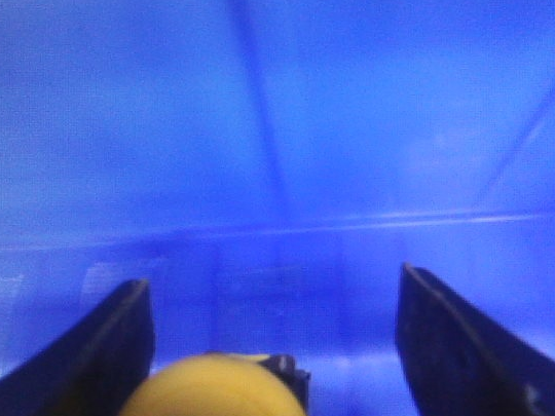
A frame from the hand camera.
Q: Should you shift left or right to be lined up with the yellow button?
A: left
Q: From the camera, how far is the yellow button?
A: 3.6 inches
